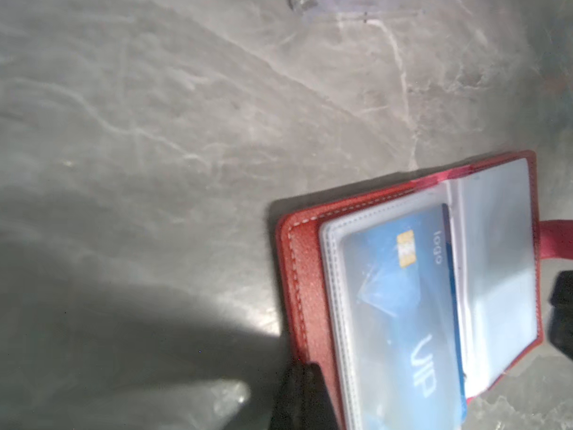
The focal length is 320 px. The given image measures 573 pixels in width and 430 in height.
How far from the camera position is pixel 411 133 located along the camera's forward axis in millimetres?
122

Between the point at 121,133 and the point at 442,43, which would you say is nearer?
the point at 121,133

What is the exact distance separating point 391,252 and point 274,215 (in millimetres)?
43

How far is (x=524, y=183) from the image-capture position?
15.2 cm

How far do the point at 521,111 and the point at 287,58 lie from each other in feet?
0.49

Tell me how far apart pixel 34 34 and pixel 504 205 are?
0.578 feet

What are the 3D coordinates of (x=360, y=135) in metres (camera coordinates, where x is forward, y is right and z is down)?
(0.109, 0.026, -0.026)

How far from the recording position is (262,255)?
0.10 meters

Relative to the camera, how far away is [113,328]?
0.08 m

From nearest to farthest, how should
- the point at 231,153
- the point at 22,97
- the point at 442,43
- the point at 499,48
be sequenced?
1. the point at 22,97
2. the point at 231,153
3. the point at 442,43
4. the point at 499,48

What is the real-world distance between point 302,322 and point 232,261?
0.03m

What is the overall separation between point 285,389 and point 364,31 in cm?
10.9

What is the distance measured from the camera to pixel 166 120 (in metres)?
0.08

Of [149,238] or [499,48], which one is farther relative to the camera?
[499,48]

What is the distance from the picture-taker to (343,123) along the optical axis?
0.10 meters

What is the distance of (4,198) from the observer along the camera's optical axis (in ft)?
0.22

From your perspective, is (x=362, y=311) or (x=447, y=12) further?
(x=447, y=12)

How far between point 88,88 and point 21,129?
0.01 metres

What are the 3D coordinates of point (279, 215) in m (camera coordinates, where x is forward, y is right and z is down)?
(0.097, -0.002, 0.000)

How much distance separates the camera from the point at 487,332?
0.454ft

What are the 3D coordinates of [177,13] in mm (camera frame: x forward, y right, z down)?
(80, -27, -48)

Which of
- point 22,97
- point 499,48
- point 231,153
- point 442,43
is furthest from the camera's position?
point 499,48

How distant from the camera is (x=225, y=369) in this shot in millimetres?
93
